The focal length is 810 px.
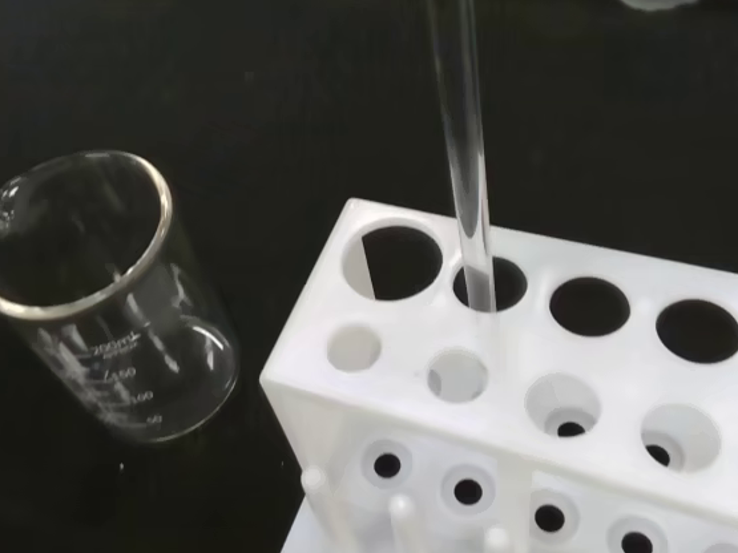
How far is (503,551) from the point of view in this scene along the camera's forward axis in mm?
211

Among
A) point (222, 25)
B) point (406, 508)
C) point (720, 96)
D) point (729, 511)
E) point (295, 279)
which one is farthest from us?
point (222, 25)

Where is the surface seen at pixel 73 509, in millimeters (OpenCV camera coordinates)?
(-110, 87, 305)

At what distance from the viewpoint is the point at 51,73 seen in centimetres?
46.6

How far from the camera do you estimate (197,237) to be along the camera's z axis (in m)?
0.38

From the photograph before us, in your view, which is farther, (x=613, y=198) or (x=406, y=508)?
(x=613, y=198)

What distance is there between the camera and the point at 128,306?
0.25m

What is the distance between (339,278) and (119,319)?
0.07 metres

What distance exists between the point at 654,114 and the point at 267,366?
9.58 inches

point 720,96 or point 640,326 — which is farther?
point 720,96

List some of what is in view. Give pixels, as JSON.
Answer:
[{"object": "glass rod", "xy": [463, 142]}]

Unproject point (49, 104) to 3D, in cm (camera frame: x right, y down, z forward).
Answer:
(-17.7, -9.6, 45.0)

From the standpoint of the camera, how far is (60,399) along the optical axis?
1.100ft

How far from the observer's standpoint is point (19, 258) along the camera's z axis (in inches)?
11.10

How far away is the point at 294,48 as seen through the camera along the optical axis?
450mm

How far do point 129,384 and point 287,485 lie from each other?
0.07 metres

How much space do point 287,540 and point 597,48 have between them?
11.18 inches

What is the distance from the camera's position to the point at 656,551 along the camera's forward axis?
267mm
